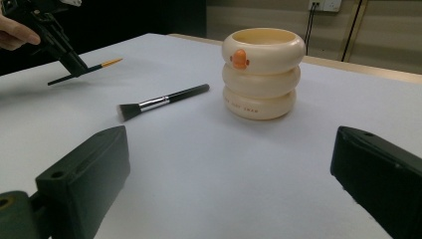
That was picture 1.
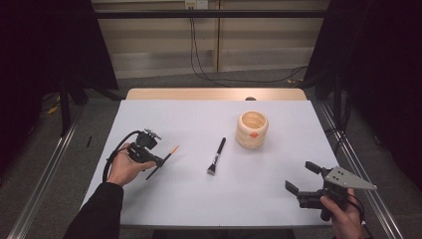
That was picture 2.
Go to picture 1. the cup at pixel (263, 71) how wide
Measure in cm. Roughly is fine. approximately 10 centimeters
